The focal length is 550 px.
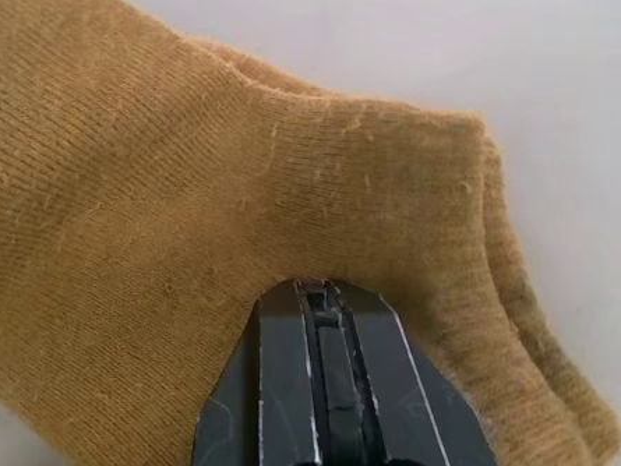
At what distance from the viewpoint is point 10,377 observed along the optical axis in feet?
0.276

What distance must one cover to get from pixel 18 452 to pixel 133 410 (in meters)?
0.023

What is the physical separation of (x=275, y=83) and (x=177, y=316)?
5.2 cm

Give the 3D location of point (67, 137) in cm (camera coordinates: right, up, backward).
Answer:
(-4.1, 1.6, -8.9)

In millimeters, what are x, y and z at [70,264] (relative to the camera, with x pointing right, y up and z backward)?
(-40, -5, -89)

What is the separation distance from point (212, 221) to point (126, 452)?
0.041 m

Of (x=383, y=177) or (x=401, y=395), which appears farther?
(x=383, y=177)

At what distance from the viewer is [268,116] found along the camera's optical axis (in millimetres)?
97

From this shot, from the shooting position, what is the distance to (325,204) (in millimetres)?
94

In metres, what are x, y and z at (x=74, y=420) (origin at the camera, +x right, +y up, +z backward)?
(-0.037, -0.029, -0.082)

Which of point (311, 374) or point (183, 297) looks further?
point (183, 297)

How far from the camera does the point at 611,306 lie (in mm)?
118

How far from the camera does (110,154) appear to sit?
93mm

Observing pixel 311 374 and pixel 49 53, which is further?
pixel 49 53

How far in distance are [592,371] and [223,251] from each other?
0.073 m

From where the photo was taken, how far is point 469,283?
9.2 centimetres

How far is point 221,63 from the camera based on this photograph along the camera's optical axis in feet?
0.333

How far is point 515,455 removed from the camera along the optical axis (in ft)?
0.272

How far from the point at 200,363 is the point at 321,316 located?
0.024 meters

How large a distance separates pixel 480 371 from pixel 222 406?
45 mm

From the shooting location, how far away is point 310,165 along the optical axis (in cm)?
9.4
